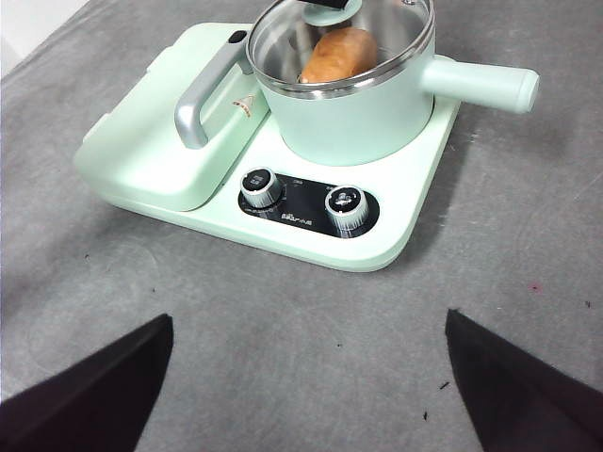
Q: Quick check: is the end effector to the right of the lid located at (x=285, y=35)? Answer in JSON.
A: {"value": true}
Q: Gripper needs to line up with the pot located at (x=354, y=120). Right or left? Answer in JSON.
A: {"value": "right"}
Q: Based on this camera view, which vertical direction (down or up) decreases the gripper's distance from the pot located at (x=354, y=120)? Answer in JSON.
A: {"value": "up"}
Q: Within the camera frame, is the pot located at (x=354, y=120) situated up or down from the orange-brown potato? Answer in JSON.
A: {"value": "down"}
Q: To line the gripper up with the orange-brown potato along the image's horizontal axis, should it move left or right? Answer in JSON.
A: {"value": "right"}
